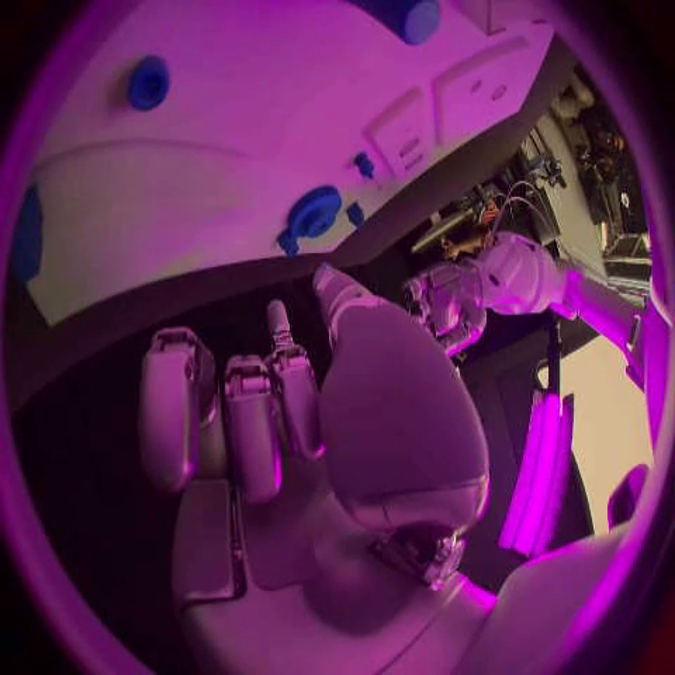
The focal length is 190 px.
### Length of the straight line joining the surface at (x=173, y=225) and the surface at (x=422, y=166)?
11.2 inches

### How far away does the surface at (x=443, y=215) sit from the point where this was shot?
50.8 inches

### hey which is further back, the surface at (x=374, y=138) or the surface at (x=422, y=166)
The surface at (x=422, y=166)

